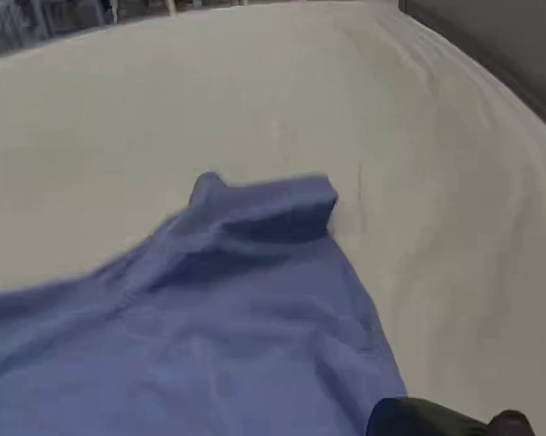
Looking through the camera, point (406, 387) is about 0.226 metres away.
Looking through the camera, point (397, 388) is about 0.225 metres away.
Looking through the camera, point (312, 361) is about 0.239 metres away.
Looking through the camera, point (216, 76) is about 0.527 metres away.
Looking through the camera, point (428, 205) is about 0.337 metres away.
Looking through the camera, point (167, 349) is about 0.238 metres away.
